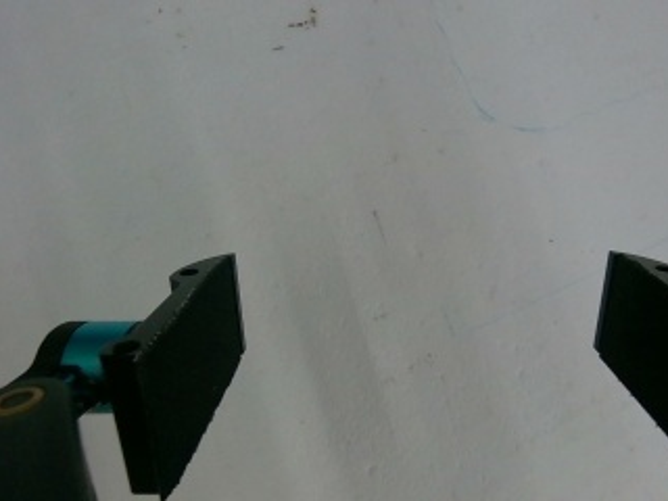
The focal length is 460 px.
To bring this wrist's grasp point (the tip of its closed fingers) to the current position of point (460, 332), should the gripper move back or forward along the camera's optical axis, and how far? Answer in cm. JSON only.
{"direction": "forward", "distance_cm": 8.5}

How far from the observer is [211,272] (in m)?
0.091

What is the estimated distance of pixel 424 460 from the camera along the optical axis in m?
0.190

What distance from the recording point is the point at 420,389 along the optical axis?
0.193 meters

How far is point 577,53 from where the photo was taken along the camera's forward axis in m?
0.213

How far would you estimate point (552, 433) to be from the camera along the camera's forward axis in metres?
0.195

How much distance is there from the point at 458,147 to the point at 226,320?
0.147 metres

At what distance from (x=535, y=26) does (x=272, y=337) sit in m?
0.192

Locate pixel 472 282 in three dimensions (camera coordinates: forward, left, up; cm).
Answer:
(19.9, -6.2, -1.4)

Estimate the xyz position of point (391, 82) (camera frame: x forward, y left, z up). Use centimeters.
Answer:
(20.4, -2.6, 7.6)

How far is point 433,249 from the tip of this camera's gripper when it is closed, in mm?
91

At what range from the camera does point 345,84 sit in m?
0.203

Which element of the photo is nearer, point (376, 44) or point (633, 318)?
point (633, 318)

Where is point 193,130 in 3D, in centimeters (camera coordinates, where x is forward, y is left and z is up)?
(19.6, 5.9, 5.1)

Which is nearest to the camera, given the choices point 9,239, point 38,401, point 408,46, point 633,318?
point 38,401

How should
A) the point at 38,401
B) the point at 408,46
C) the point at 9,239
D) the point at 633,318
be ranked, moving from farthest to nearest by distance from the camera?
the point at 408,46 > the point at 9,239 > the point at 633,318 > the point at 38,401

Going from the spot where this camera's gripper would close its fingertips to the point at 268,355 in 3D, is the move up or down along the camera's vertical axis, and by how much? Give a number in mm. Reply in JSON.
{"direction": "down", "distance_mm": 37}

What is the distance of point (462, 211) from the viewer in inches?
7.92

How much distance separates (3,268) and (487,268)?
19.7cm

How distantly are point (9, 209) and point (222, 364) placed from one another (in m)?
0.146

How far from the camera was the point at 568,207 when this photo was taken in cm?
20.6

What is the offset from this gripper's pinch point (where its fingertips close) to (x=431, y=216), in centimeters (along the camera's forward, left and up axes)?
(8.9, -2.5, 2.2)

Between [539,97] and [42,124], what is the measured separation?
0.217 meters

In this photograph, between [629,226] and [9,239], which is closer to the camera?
[9,239]

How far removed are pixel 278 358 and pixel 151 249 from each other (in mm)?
68

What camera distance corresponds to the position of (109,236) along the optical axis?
18.9 cm
